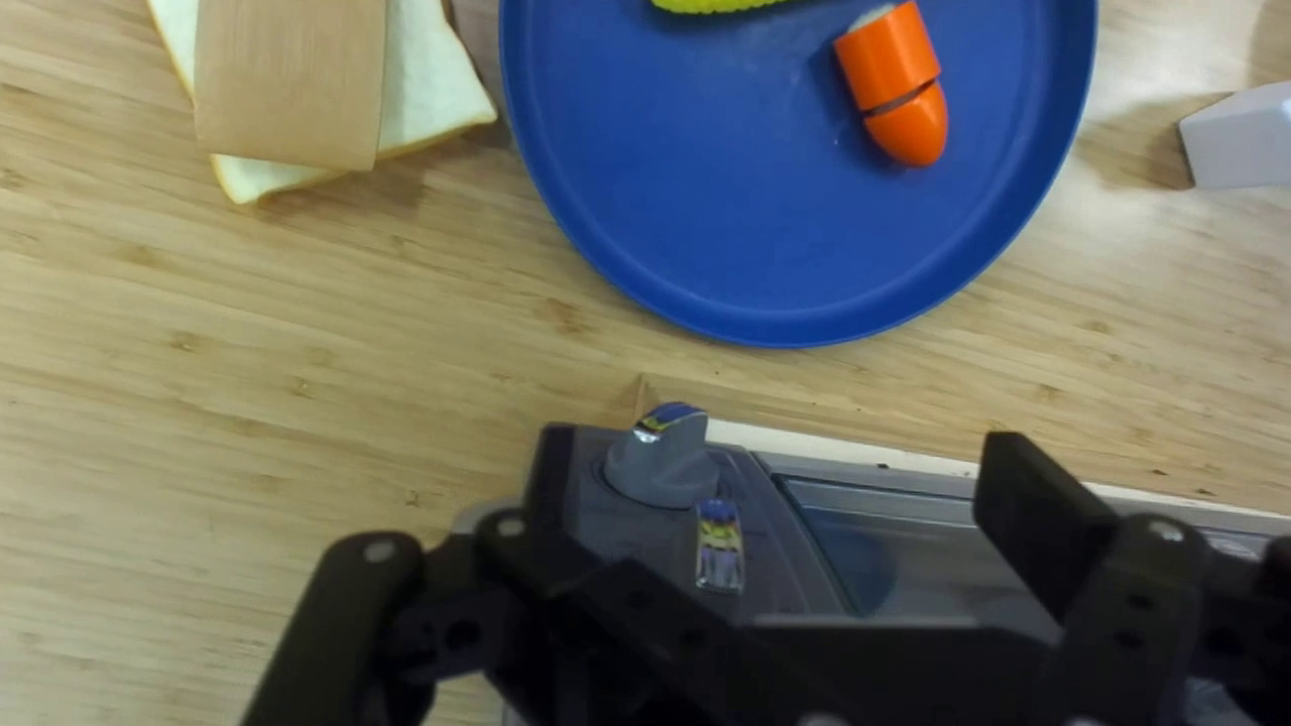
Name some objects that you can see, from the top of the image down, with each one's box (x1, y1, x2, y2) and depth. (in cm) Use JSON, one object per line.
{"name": "blue plate", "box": [499, 0, 1096, 347], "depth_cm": 31.7}
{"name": "bread slice", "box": [148, 0, 497, 204], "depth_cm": 27.8}
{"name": "orange toy carrot", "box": [834, 0, 947, 166], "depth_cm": 28.6}
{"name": "brown wooden block", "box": [194, 0, 386, 169], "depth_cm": 25.5}
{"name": "white block", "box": [1179, 81, 1291, 188], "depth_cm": 31.0}

